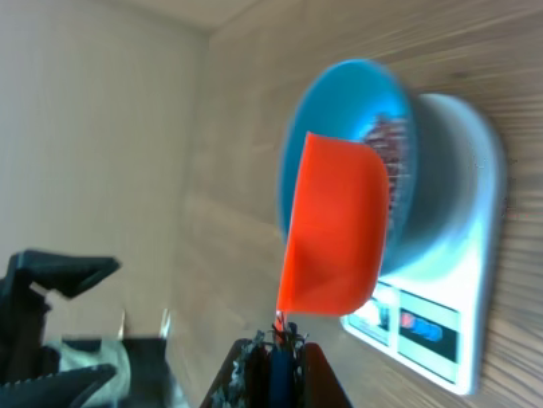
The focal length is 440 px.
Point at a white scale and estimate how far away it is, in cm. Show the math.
Location: (418, 321)
Edges: (405, 364), (489, 125)
Span in the image = sqrt((489 - 405)^2 + (364 - 125)^2) = 253 px
True span ≈ 19.7 cm
Distance from the camera = focal length * true span / span in the image = 440 * 19.7 / 253 = 34.3 cm
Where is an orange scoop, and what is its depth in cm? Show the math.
Location: (338, 226)
Edges: (323, 314), (351, 142)
Span in the image = sqrt((351 - 323)^2 + (314 - 142)^2) = 174 px
True span ≈ 5.8 cm
Distance from the camera = focal length * true span / span in the image = 440 * 5.8 / 174 = 14.7 cm
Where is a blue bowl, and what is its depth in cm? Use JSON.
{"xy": [355, 93], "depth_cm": 35.3}
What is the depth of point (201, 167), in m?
0.960
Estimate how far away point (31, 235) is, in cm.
89.6
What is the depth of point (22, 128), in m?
0.861
